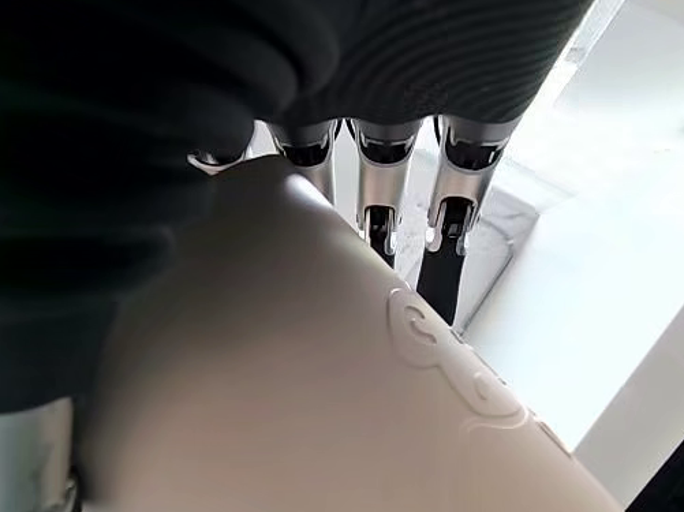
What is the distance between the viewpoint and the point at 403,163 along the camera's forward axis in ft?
0.445

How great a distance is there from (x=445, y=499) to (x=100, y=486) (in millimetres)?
64

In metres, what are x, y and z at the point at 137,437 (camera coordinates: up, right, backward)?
(-0.032, -0.036, -0.073)

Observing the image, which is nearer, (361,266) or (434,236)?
(361,266)

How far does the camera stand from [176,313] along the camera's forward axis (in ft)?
0.261

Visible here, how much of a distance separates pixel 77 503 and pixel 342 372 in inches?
2.18

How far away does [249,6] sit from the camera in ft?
0.164

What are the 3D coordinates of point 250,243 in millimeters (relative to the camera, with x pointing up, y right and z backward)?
(2, -18, -85)

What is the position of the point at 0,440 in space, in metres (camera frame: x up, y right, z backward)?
(-0.026, -0.047, -0.058)

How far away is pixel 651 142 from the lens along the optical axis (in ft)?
1.917

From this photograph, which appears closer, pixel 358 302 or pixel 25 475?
pixel 25 475

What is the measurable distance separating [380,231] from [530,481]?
0.328 feet

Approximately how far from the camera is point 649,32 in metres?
0.455

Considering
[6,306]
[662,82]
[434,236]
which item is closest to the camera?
[6,306]

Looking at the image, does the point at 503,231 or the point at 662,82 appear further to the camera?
the point at 503,231

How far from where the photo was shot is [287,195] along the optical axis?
91mm

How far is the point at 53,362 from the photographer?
0.193 feet

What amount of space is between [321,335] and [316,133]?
0.183 feet

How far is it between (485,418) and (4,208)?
0.269ft

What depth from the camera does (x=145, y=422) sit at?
0.239ft

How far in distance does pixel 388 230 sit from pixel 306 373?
0.095m

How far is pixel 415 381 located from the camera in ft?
0.268

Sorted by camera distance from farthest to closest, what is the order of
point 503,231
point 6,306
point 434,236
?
point 503,231, point 434,236, point 6,306
